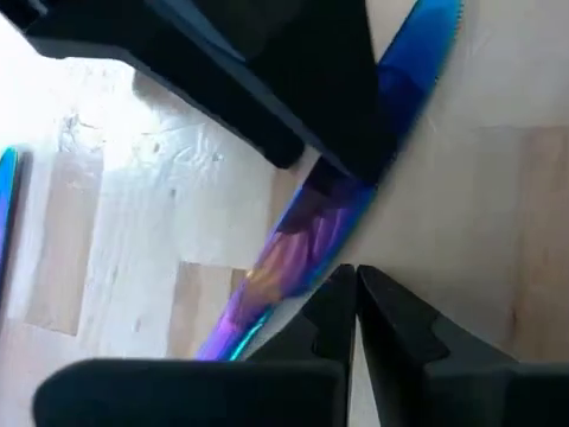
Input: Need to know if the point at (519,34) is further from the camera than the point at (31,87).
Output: No
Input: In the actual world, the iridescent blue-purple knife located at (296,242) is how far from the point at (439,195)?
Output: About 5.0 centimeters
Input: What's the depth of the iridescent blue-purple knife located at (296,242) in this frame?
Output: About 13.2 centimeters
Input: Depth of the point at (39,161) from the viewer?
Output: About 19.1 centimeters
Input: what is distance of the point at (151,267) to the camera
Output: About 15.9 centimeters
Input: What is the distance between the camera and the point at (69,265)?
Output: About 17.4 centimeters
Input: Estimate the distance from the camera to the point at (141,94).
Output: About 17.3 centimeters
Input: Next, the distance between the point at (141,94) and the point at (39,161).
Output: About 6.2 centimeters
